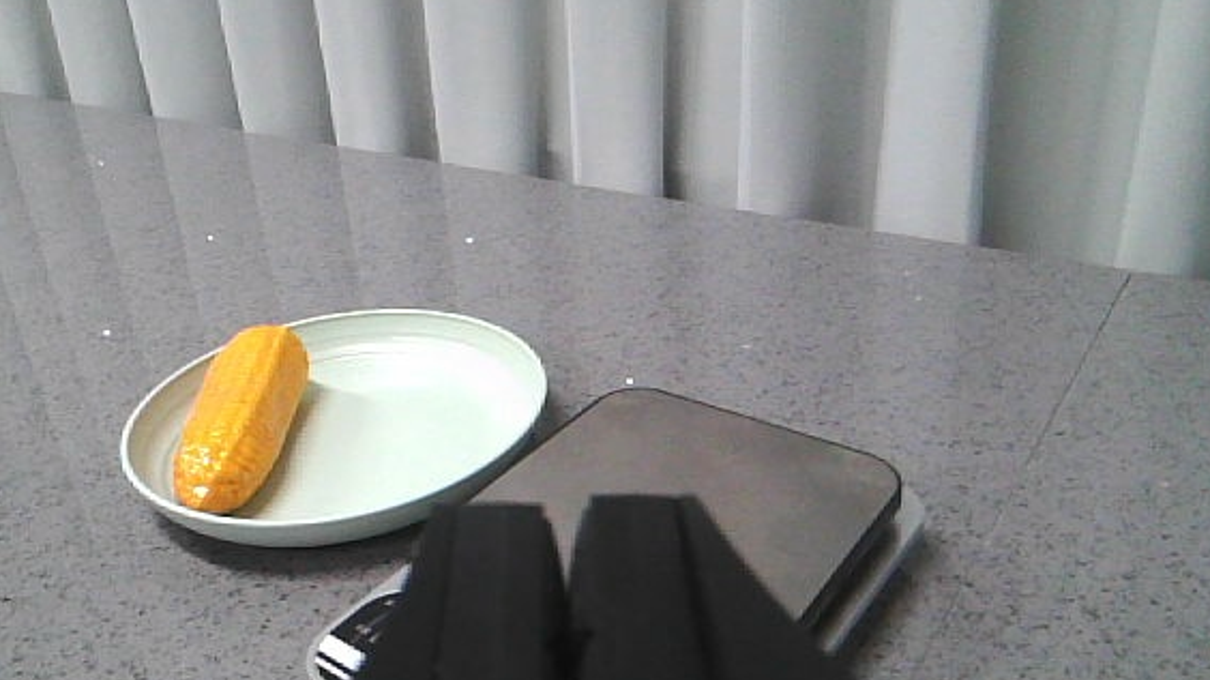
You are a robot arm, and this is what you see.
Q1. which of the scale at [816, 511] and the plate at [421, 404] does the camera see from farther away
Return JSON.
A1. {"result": "plate"}

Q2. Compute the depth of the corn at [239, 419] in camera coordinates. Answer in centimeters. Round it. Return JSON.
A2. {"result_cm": 48}

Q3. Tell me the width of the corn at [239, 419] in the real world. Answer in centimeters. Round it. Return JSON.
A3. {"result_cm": 5}

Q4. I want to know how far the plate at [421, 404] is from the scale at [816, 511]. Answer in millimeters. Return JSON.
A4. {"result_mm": 221}

